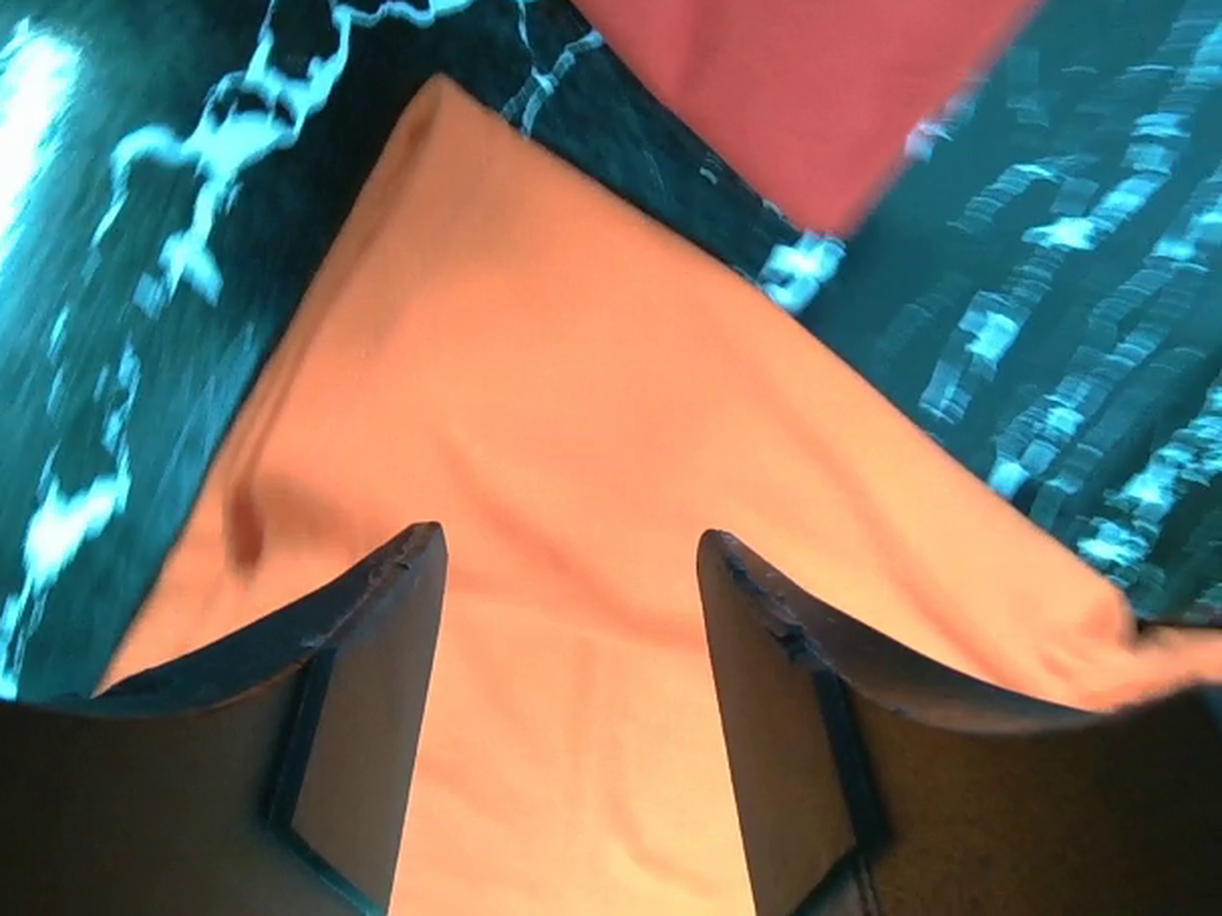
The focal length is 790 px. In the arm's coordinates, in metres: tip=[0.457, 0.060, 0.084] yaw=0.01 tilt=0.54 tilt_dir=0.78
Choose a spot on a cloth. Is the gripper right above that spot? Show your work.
Cloth: at (512, 363)
Spot straight below the gripper: (473, 401)
Gap right in the picture ≈ 0.011 m
Gap up in the picture ≈ 0.010 m
Picture right, in the arm's axes = (cos(yaw), sin(yaw)) = (cos(0.01), sin(0.01)) = (1.000, 0.010)
Picture up, in the arm's axes = (-sin(yaw), cos(yaw)) = (-0.010, 1.000)
Move = gap right × picture right + gap up × picture up = 0.011 × (1.000, 0.010) + 0.010 × (-0.010, 1.000) = (0.011, 0.010) m
Target = tip + move = (0.457, 0.060) + (0.011, 0.010) = (0.468, 0.070) m
Distance to move = √(0.011² + 0.010²) = 0.015 m
Lined up (within 0.02 m)? 0.015 < 0.02, so yes
